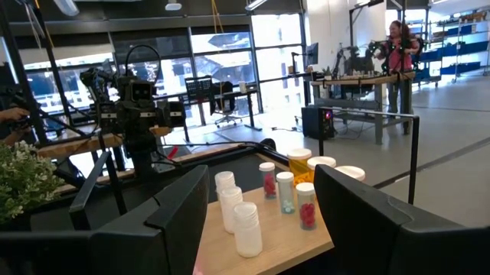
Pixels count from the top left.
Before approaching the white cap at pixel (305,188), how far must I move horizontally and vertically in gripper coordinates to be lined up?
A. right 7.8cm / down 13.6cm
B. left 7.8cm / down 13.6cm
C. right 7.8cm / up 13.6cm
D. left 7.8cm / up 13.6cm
A

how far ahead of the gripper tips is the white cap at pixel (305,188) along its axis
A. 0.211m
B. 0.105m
A

